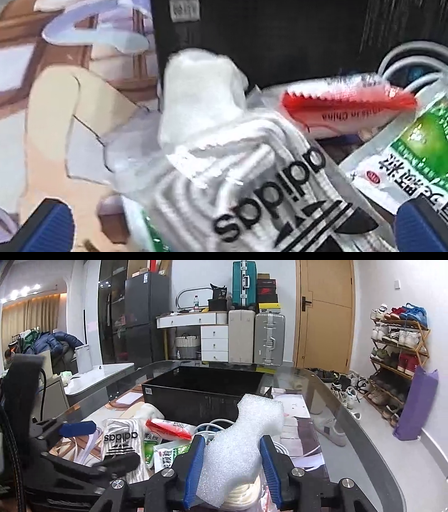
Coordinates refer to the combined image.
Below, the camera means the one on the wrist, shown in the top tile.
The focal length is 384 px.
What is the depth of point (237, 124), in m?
0.123
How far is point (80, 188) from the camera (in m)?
0.167
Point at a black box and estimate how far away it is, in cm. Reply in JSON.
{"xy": [313, 5], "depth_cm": 16.8}
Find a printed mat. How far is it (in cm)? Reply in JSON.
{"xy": [1, 124], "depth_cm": 20.1}
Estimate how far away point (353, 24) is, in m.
0.177
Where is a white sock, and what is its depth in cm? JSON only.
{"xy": [201, 86], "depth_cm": 15.6}
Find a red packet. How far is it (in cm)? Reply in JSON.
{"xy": [344, 99], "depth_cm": 14.5}
